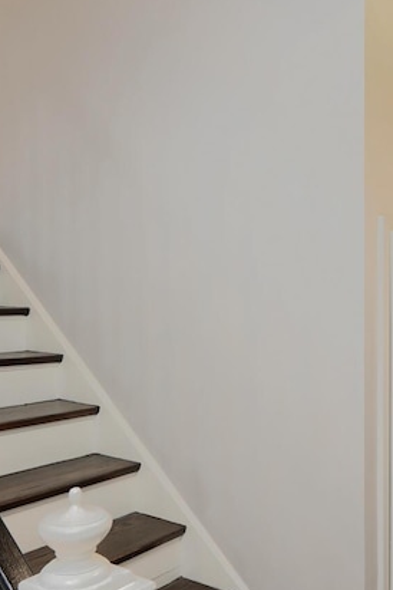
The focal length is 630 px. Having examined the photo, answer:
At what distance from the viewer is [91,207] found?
2449mm

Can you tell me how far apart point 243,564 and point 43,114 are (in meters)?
1.88

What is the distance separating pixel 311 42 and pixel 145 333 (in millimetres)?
1101

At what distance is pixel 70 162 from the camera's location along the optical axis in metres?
2.53

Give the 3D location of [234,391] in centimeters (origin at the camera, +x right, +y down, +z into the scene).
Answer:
(13, 30, 195)

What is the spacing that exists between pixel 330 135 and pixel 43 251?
4.60ft

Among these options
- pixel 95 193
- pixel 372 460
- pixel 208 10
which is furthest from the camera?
pixel 95 193

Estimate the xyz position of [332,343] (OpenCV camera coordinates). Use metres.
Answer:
(0.38, 0.14, 1.70)

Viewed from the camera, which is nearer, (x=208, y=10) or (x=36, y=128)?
(x=208, y=10)

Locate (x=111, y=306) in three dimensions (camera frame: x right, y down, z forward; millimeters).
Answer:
(-299, 44, 2375)

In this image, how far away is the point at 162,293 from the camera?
2.17m

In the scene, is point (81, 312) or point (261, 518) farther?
point (81, 312)

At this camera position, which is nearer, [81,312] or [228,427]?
[228,427]

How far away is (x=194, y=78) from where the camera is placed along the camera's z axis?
2052 mm

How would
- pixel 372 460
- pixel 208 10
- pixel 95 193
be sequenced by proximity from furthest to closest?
pixel 95 193
pixel 208 10
pixel 372 460

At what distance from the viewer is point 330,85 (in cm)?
170

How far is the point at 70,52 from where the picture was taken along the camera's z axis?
253cm

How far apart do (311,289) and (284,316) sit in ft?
0.41

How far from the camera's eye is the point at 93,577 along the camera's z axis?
0.86 metres

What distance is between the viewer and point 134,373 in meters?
2.28

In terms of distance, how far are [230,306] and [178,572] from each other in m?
0.89

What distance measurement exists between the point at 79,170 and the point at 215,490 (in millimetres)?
1303

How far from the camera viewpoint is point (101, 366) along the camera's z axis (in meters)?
2.42
